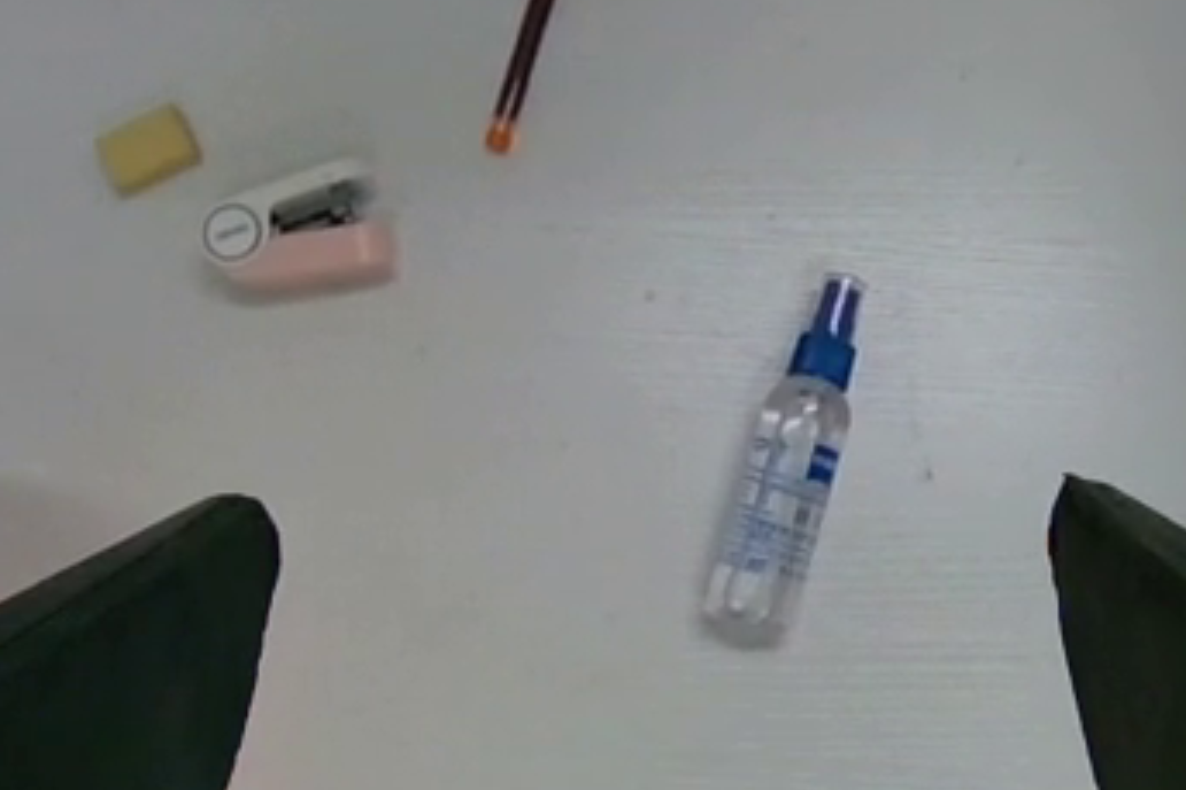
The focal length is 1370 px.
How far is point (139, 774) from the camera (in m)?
0.115
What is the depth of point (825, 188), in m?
0.529
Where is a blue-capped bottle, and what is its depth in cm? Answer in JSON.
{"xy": [787, 477], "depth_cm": 49.5}
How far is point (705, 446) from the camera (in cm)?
51.1
